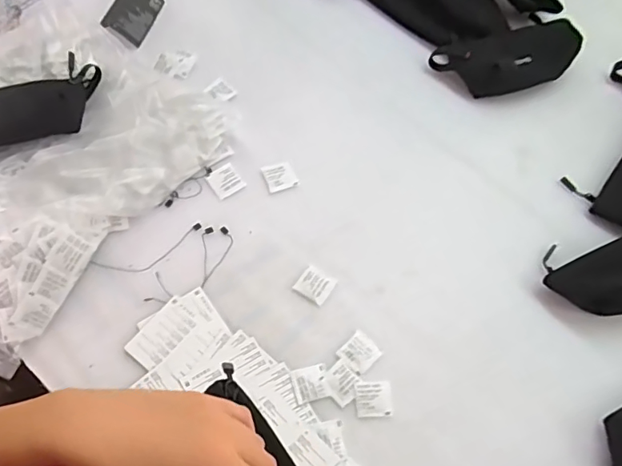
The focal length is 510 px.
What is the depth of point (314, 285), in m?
0.62
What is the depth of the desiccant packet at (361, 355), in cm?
59.4
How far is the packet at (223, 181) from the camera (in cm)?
68.2
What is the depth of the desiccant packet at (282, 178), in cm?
68.2
